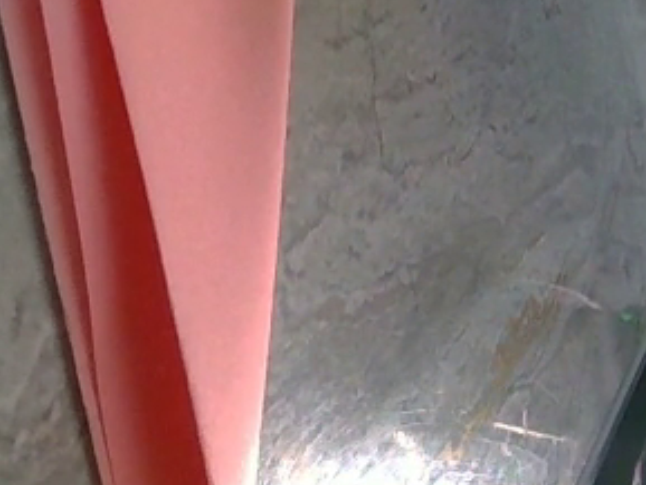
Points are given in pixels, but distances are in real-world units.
Between the spot at (618, 280) and the spot at (204, 334), the distance is 220 millimeters.
Between the spot at (164, 416) and the spot at (119, 314), the distance is 12 millimeters.
Between the spot at (407, 459) and the spot at (492, 334), the distance is 41 millimeters.
Relative to the camera, the spot at (164, 416) sits at a depth of 82 millimeters.
The depth of the spot at (407, 459) is 147 millimeters.
From the viewpoint of this photo, the spot at (119, 314) is 77 millimeters away.
